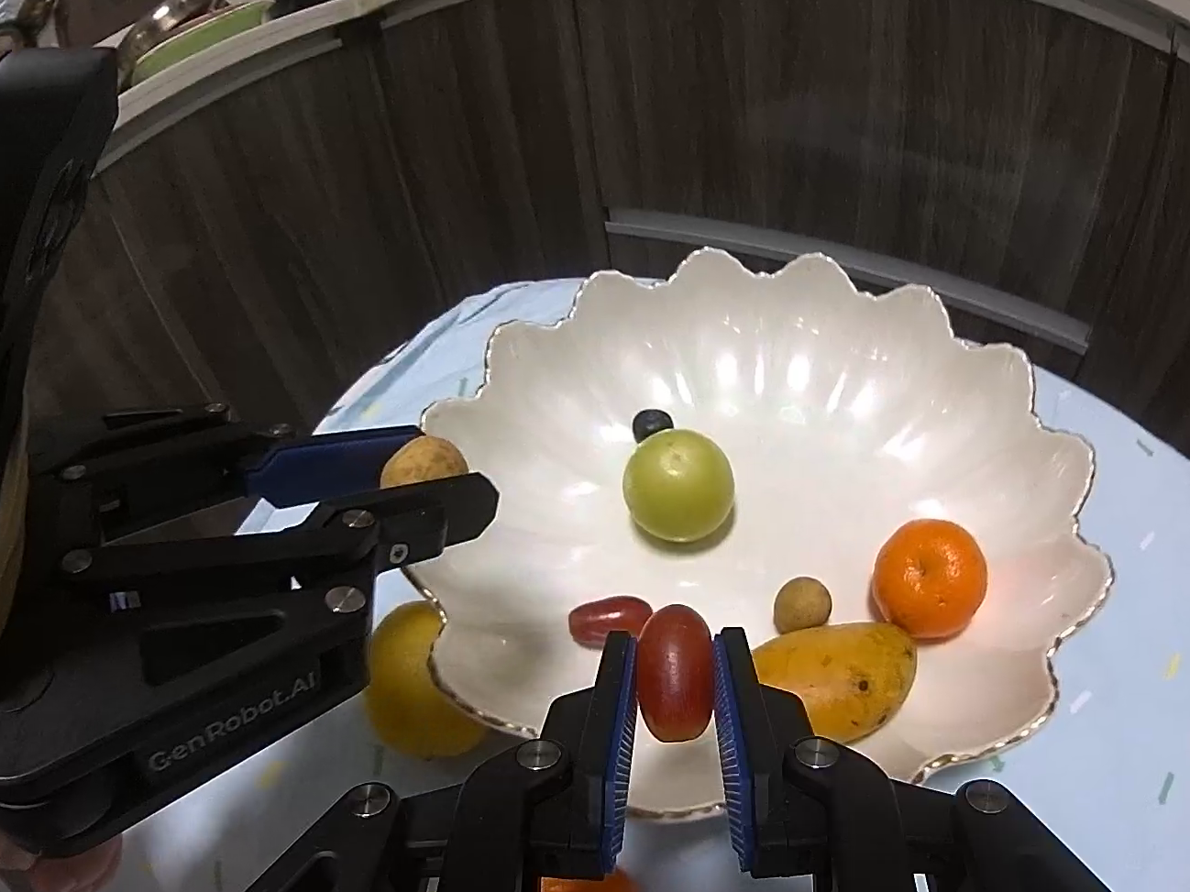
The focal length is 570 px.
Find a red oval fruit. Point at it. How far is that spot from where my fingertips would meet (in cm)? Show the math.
Where the fingertips would meet: pixel (678, 655), depth ≈ 12.9 cm
Red oval fruit: pixel (672, 658), depth ≈ 11.4 cm
Ahead = object depth − fingertip depth = 11.4 − 12.9 = -1.5 cm
Right of the fingertips ≈ -0.1 cm
Down from the fingertips ≈ -0.4 cm
Total distance = √(ahead² + right² + down²) = √((-1.5)² + (-0.1)² + (-0.4)²) = 1.6 cm
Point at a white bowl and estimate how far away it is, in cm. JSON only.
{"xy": [850, 414], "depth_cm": 28.6}
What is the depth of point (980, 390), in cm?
24.4
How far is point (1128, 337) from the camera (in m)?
0.426
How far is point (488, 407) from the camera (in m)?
0.254
